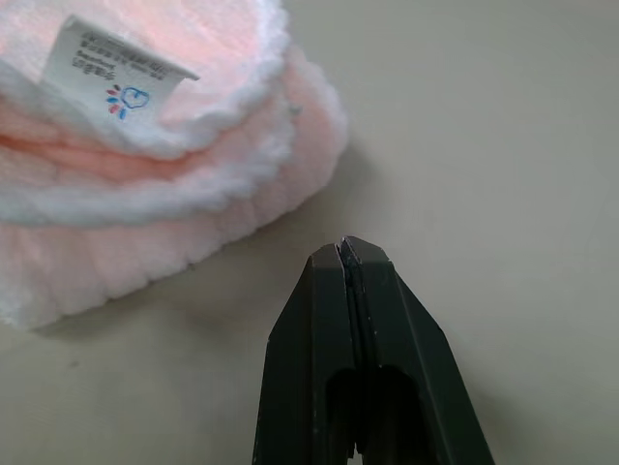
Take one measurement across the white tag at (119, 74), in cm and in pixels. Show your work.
True size ≈ 1.9 cm
Edge pixels: (101, 113), (133, 45)
Apparent size = sqrt((133 - 101)^2 + (113 - 45)^2) = 75 px
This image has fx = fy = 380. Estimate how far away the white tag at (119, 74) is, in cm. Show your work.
Distance from the camera = focal length * true size / apparent size = 380 * 1.9 / 75 = 9.6 cm
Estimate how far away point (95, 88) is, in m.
0.093
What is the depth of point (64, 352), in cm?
10.1
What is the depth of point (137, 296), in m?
0.106
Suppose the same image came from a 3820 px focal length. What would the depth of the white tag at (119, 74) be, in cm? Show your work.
Distance from the camera = focal length * true size / apparent size = 3820 * 1.9 / 75 = 96.8 cm
